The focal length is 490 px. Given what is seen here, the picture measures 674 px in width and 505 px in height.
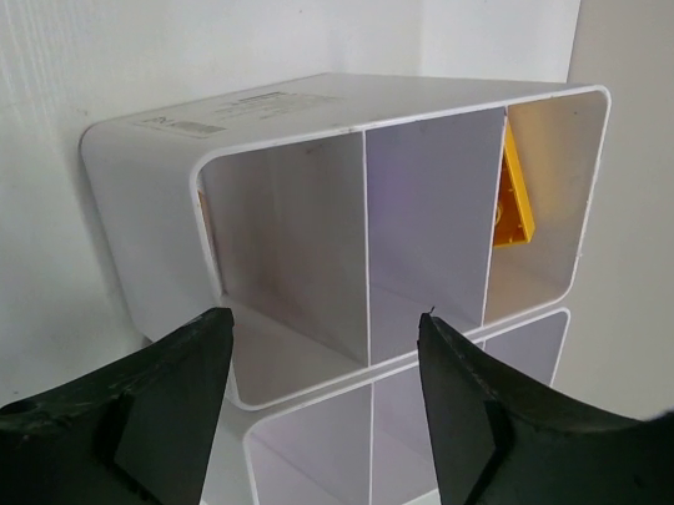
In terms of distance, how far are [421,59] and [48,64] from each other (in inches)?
8.94

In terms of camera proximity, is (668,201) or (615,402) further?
(615,402)

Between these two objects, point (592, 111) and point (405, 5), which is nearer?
point (592, 111)

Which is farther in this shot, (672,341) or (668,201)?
(672,341)

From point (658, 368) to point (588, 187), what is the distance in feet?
1.682

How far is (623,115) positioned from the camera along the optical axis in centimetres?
52.4

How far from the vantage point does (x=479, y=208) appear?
18.6 centimetres

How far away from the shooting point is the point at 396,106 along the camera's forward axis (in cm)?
16.4

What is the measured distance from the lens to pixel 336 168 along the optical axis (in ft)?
0.518

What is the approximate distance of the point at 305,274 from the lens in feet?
0.625

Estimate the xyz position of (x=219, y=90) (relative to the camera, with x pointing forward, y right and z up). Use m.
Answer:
(0.211, -0.050, 0.069)

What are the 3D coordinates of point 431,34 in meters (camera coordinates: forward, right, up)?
(0.322, 0.061, 0.142)

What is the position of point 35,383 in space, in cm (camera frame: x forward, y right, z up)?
(18.3, -11.4, -4.9)

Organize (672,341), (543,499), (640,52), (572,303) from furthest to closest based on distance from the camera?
(572,303) > (672,341) > (640,52) > (543,499)

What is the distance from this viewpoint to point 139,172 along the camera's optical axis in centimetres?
14.9

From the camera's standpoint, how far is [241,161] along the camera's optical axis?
0.191m

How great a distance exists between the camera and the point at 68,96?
0.547 ft

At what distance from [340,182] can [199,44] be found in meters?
0.091

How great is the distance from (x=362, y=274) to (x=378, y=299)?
6.2 centimetres

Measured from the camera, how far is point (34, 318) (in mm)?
177

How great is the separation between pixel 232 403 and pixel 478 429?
109 millimetres

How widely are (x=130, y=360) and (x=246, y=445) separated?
8.8cm

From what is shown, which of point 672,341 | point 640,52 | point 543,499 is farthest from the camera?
point 672,341
